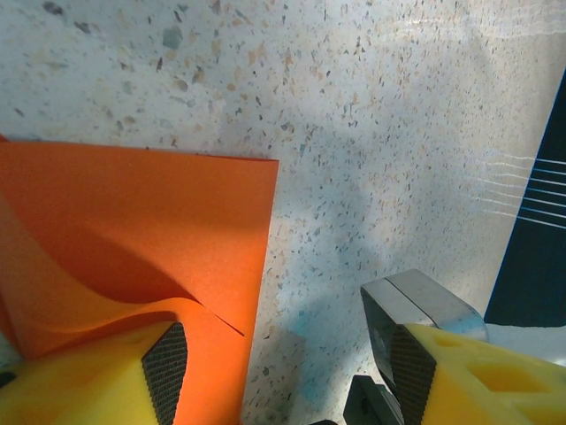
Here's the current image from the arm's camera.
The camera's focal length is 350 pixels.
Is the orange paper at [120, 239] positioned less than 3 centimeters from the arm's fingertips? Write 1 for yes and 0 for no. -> 0
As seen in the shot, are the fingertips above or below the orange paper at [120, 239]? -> below
